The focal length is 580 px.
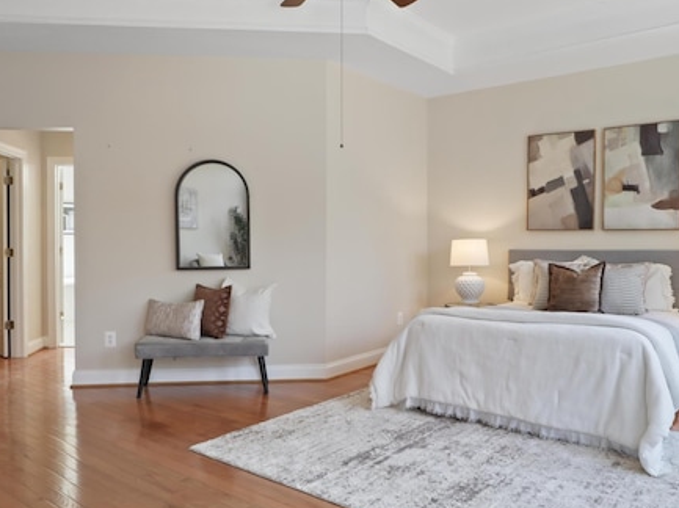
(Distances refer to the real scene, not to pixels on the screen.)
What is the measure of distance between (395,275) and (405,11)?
245cm

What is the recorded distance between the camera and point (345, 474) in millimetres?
2888

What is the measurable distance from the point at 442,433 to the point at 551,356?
77 centimetres

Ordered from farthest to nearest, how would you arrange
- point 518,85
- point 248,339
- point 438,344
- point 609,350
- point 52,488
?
point 518,85
point 248,339
point 438,344
point 609,350
point 52,488

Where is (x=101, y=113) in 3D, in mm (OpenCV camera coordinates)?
(-1922, -1131, 4682)

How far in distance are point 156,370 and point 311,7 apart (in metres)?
3.09

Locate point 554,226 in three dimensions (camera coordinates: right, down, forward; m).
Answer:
(2.01, -0.26, 5.48)

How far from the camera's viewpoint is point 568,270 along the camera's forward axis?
4.66 m

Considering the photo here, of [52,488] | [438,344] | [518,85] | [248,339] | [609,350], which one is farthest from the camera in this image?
[518,85]

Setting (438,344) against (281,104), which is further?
(281,104)

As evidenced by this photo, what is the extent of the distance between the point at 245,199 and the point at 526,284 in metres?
2.58

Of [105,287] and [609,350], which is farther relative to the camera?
[105,287]

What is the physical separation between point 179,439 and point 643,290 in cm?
362

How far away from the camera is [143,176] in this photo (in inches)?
187

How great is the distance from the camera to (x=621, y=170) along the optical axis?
5115 mm

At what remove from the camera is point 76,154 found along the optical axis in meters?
4.66

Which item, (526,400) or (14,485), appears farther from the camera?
(526,400)

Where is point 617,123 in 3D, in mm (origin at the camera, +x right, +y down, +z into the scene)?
(2440, -1151, 5149)

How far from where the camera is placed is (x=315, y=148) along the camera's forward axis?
194 inches

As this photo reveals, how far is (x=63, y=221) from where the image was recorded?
20.6 feet

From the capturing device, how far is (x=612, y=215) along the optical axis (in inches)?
204

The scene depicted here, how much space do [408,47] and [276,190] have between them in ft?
5.25

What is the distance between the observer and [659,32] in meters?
4.42
